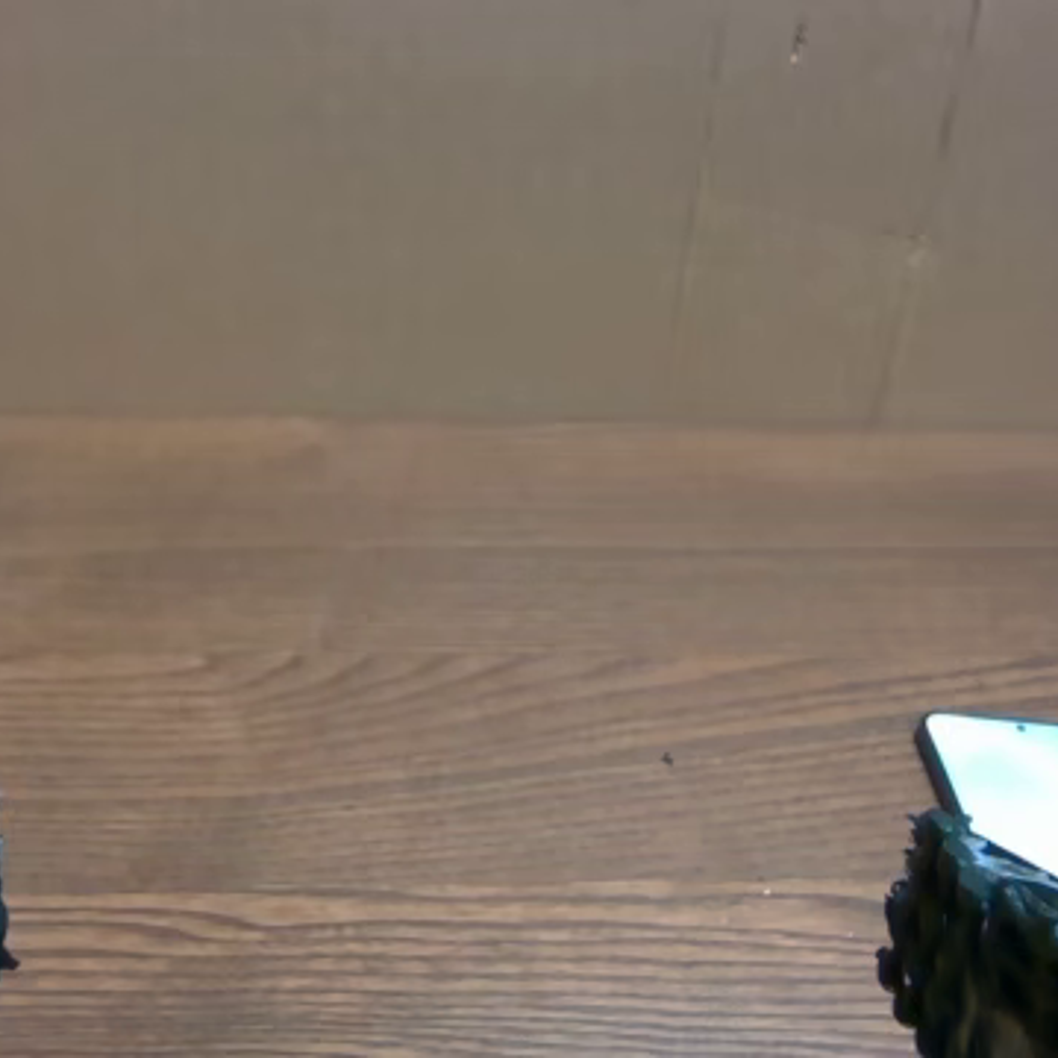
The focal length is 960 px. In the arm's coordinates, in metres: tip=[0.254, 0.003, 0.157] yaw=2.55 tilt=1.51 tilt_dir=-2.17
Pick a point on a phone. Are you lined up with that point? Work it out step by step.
Phone: pixel (1053, 789)
Spot straight below the gripper: below the picture
Error right in the picture ≈ 0.216 m
Error up in the picture ≈ 0.179 m
Picture right, in the arm's axes = (cos(yaw), sin(yaw)) = (cos(2.55), sin(2.55)) = (-0.830, 0.558)
Picture up, in the arm's axes = (-sin(yaw), cos(yaw)) = (-0.558, -0.830)
Move = error right · picture right + error up · picture up = 0.216 · (-0.830, 0.558) + 0.179 · (-0.558, -0.830) = (-0.279, -0.028) m
New position = tip + move = (0.254, 0.003) + (-0.279, -0.028) = (-0.025, -0.025) m
Distance to move = √((-0.279)² + (-0.028)²) = 0.280 m
Lined up (within 0.02 m)? 0.280 ≥ 0.02, so no
